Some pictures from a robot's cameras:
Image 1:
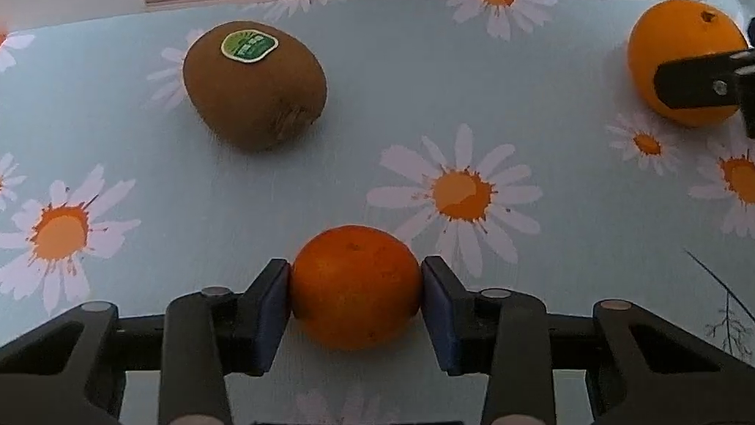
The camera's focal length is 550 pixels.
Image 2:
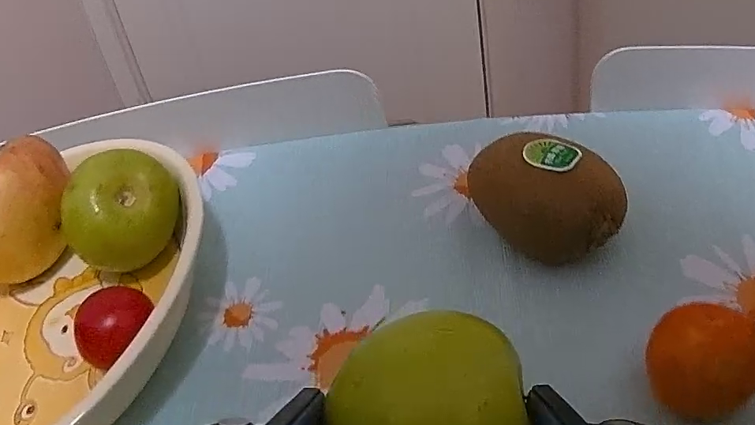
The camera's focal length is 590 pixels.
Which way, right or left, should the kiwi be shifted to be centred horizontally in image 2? Left.
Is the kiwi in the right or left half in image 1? Left.
